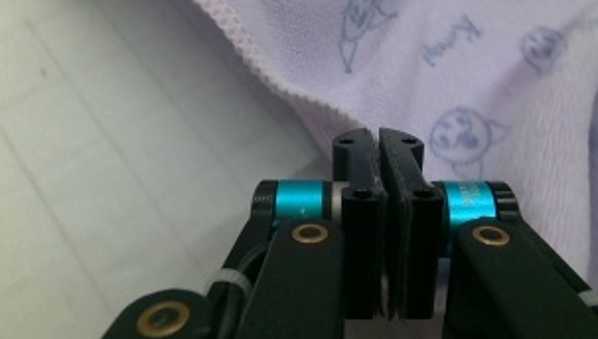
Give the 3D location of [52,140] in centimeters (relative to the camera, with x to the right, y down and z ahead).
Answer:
(-6.4, -0.8, 11.6)

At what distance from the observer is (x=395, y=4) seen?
0.137m

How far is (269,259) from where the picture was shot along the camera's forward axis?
2.58 inches

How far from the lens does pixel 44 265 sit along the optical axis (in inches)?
4.01

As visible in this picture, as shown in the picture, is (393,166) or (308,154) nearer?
(393,166)

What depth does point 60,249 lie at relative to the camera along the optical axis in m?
0.104

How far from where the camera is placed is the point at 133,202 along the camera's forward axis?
0.361ft

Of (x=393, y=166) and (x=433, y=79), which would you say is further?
(x=433, y=79)

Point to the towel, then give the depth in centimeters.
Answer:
(508, 58), 12.8 centimeters

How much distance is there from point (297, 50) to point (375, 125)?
0.030 m

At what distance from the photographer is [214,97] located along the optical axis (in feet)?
0.414

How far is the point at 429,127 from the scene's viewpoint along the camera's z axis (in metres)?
0.111

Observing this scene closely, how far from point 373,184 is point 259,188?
22 mm

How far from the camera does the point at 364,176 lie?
0.081m

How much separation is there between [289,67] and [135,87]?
0.152 ft

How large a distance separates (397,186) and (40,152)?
0.300 feet

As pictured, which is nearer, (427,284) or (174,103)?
(427,284)

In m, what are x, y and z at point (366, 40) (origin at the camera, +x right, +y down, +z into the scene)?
(0.020, -0.039, 0.127)
